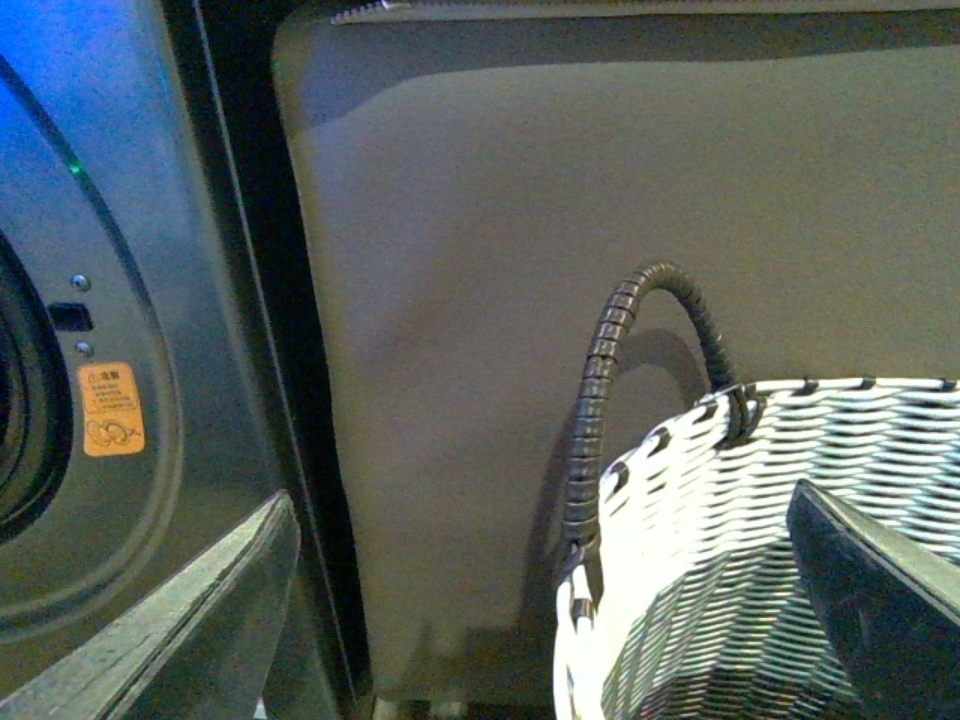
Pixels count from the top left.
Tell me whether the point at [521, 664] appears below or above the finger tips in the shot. Below
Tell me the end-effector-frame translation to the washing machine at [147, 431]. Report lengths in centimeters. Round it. Left: 19 centimeters, then down: 13 centimeters, then forward: 19 centimeters
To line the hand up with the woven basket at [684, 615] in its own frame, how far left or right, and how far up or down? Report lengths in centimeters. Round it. Right: 11 centimeters, then down: 24 centimeters
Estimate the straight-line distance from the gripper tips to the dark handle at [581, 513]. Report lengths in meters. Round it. 0.10 meters
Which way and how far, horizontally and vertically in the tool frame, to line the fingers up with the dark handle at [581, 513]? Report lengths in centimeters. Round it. Right: 2 centimeters, then down: 7 centimeters
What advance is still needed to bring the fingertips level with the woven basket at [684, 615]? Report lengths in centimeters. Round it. 16 centimeters
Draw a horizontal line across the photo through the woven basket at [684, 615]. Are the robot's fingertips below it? Nope
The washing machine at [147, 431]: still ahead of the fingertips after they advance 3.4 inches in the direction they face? Yep
